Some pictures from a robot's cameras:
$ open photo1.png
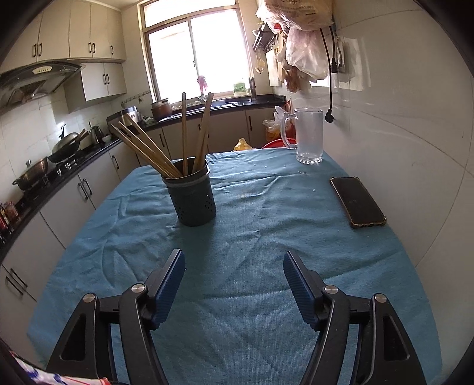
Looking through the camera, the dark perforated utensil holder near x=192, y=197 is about 290 mm away.
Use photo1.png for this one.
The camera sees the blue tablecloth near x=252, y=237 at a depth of 285 mm.
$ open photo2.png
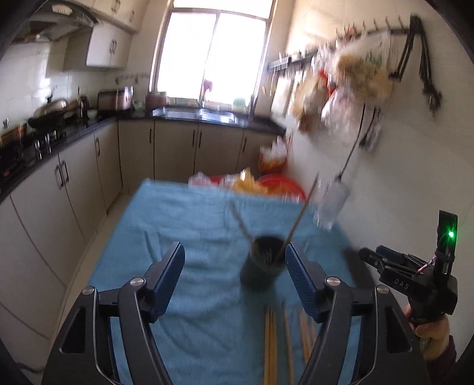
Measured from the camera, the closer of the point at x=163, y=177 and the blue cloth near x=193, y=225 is the blue cloth near x=193, y=225.
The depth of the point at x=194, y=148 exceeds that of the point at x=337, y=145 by 668 mm.
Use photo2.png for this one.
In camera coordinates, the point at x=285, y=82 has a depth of 1351 mm.
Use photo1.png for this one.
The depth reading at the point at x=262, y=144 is 1493 mm.
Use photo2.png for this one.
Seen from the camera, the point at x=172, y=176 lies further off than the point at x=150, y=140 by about 213 mm.
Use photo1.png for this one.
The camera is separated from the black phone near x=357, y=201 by 296 mm.
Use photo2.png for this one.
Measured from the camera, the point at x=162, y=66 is 1506 mm away.
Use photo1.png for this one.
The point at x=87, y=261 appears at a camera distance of 269 mm.
